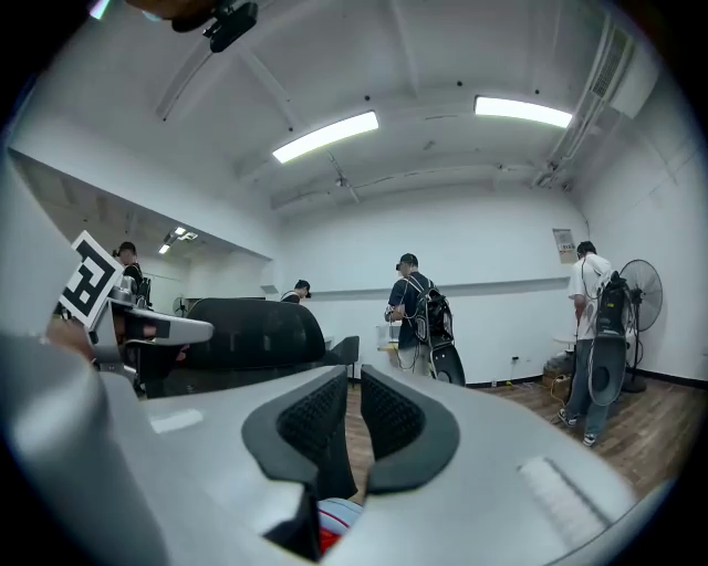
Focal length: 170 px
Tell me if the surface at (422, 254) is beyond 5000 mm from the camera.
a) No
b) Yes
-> a
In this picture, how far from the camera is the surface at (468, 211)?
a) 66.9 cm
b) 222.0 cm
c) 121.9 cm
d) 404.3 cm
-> b
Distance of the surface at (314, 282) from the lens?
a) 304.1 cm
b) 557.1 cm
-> a
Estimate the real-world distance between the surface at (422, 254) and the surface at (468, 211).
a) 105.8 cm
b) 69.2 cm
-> a
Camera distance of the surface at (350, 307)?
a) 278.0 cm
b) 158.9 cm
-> a
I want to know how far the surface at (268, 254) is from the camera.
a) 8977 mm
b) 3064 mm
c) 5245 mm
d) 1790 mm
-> b
